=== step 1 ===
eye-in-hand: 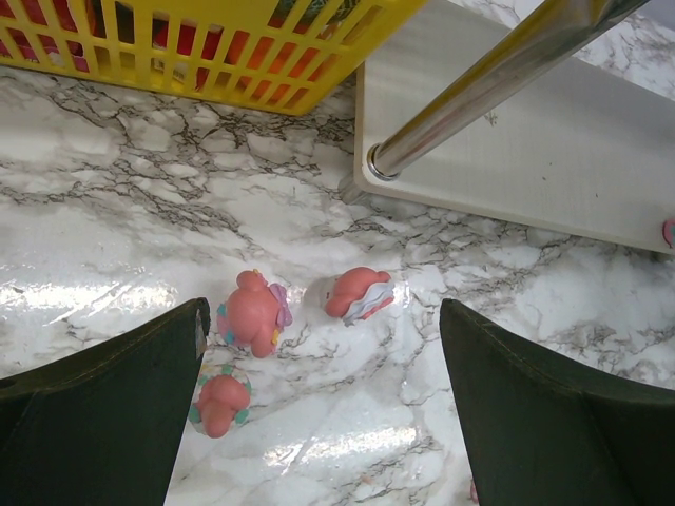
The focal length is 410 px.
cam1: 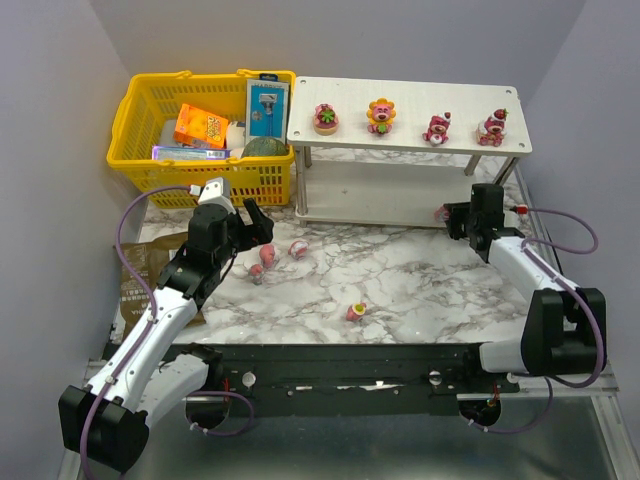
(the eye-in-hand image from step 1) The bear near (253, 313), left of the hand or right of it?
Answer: left
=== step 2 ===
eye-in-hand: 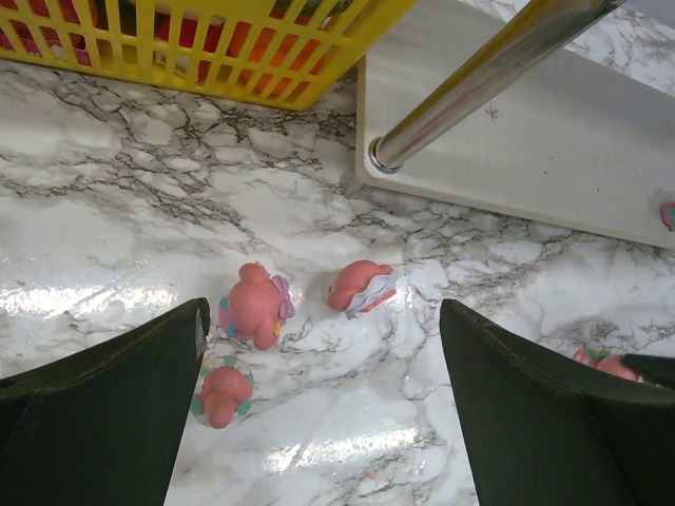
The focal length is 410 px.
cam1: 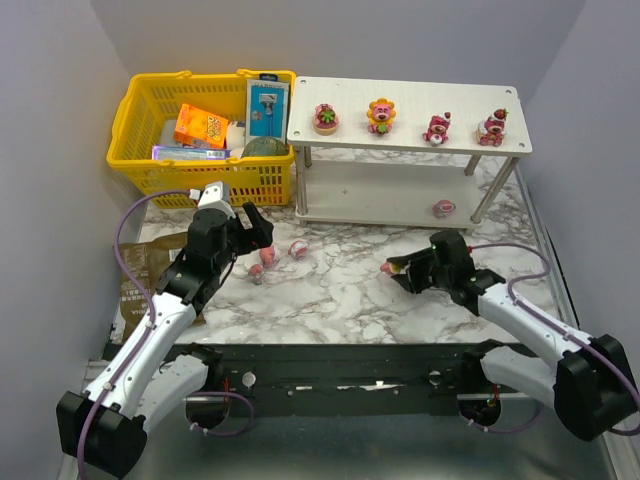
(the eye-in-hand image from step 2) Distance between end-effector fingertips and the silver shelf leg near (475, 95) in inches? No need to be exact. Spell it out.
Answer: six inches
